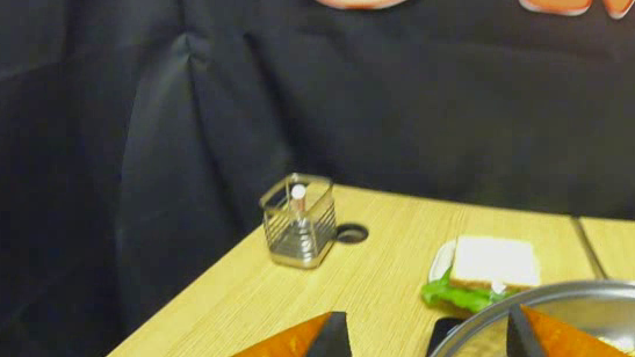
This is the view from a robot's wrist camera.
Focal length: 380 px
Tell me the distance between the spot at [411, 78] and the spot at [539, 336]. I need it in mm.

579

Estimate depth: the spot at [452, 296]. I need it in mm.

404

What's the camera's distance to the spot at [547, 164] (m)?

0.557

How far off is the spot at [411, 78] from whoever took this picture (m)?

0.614

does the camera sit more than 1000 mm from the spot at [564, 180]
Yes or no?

no

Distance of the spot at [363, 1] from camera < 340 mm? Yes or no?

no

